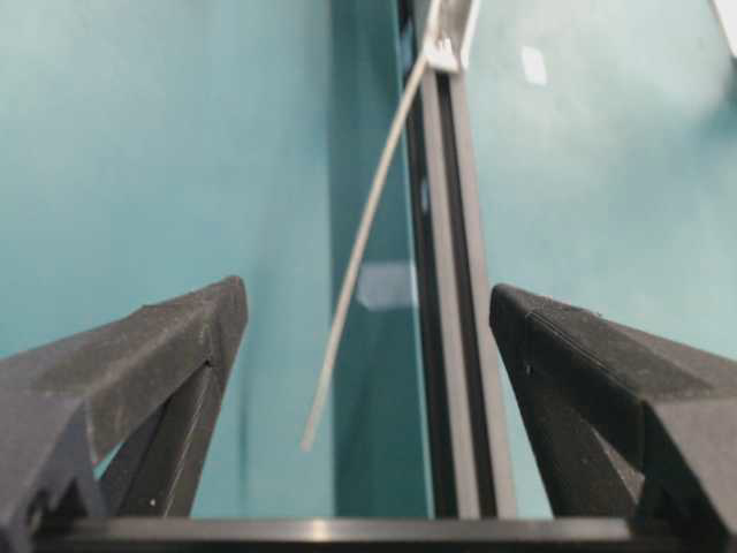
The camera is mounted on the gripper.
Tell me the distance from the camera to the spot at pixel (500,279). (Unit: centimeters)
about 30.0 cm
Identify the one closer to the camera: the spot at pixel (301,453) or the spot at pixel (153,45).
the spot at pixel (301,453)
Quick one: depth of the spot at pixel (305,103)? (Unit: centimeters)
about 31.1 cm
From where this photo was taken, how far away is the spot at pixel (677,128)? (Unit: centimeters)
about 37.7 cm
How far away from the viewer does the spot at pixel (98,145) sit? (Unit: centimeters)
about 27.3 cm
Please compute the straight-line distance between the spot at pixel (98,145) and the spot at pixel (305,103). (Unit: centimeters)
about 8.7 cm
